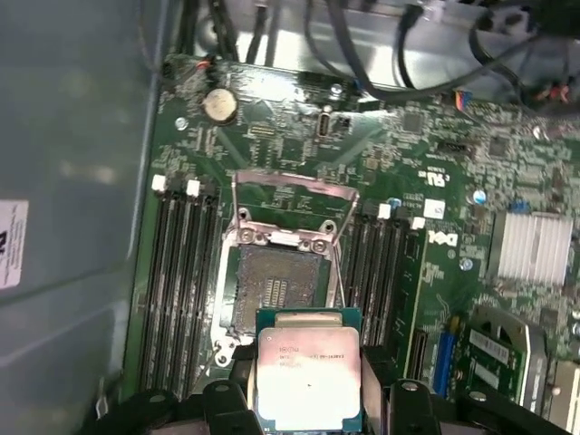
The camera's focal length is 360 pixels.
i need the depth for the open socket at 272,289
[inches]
9.0 inches.

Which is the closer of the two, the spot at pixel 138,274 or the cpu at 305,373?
The cpu at 305,373 is closest.

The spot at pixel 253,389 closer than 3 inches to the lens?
No.

